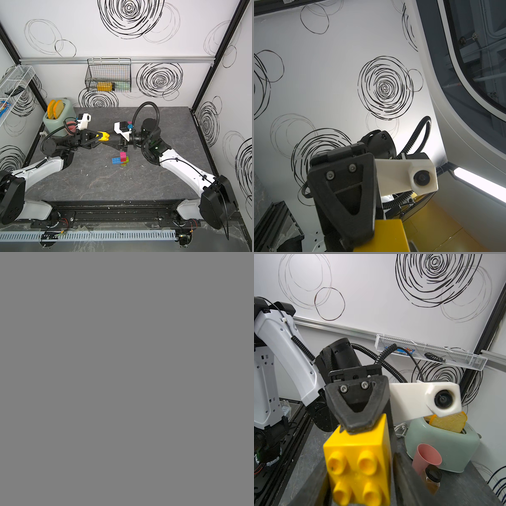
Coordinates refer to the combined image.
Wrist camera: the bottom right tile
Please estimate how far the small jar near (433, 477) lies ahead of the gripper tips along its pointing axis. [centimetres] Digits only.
17.9

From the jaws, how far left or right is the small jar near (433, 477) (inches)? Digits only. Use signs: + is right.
7.7

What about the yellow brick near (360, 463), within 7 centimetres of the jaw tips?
Yes.

